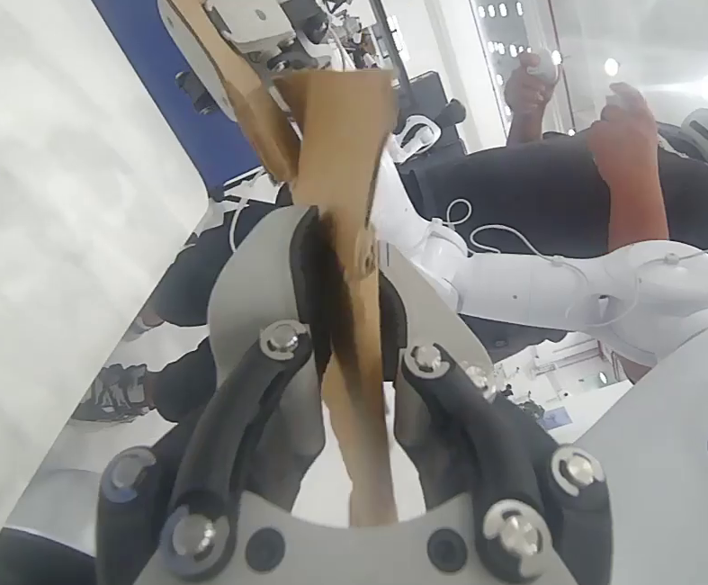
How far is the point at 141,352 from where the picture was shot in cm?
134.0

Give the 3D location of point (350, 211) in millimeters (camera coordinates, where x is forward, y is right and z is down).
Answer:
(112, -1, -21)

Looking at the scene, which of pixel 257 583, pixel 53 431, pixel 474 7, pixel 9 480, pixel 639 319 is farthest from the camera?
pixel 474 7

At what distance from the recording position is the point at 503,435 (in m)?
0.076

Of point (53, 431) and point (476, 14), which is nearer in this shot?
point (53, 431)

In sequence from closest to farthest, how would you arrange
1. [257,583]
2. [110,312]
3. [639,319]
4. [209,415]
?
[257,583] → [209,415] → [110,312] → [639,319]

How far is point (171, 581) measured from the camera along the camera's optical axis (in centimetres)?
5.8

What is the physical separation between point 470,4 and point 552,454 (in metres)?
7.936

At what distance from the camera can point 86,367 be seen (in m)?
0.347

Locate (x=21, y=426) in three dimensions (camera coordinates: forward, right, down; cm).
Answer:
(28.2, -21.7, 8.7)

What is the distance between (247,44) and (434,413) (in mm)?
161

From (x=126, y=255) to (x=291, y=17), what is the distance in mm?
320

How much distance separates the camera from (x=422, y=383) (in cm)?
8.7

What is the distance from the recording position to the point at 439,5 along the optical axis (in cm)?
629.8

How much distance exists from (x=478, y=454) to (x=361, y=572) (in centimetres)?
2.6

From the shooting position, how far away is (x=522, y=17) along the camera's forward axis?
635.1 centimetres

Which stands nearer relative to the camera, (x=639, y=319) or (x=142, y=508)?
(x=142, y=508)

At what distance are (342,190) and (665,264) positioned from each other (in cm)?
48.5

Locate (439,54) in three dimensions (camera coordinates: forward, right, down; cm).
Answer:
(655.0, 137.9, -382.8)

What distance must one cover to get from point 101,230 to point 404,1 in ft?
24.416

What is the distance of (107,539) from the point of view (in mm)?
65

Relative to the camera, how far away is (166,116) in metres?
0.615
